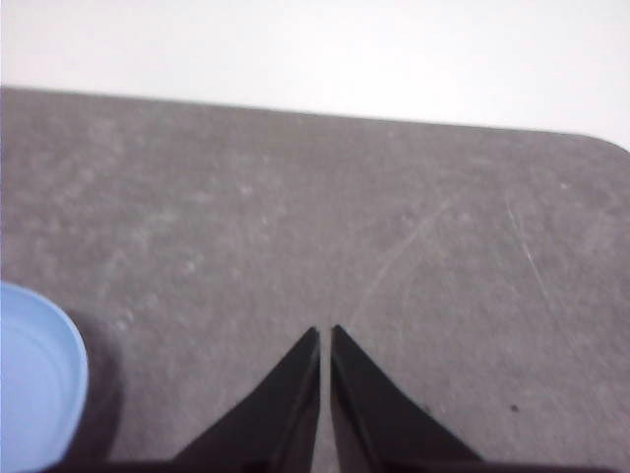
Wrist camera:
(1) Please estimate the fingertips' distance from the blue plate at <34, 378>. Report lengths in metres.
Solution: 0.206 m
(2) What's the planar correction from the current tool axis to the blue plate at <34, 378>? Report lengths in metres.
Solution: left: 0.159 m; down: 0.090 m
